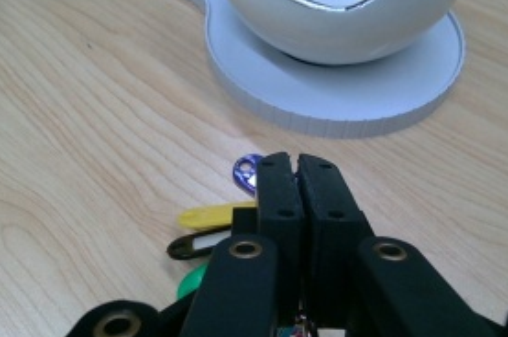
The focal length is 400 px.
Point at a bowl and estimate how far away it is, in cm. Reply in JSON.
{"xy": [340, 8], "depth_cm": 17.8}
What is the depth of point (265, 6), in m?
0.192
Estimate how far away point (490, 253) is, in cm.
19.1
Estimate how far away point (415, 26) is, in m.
0.192
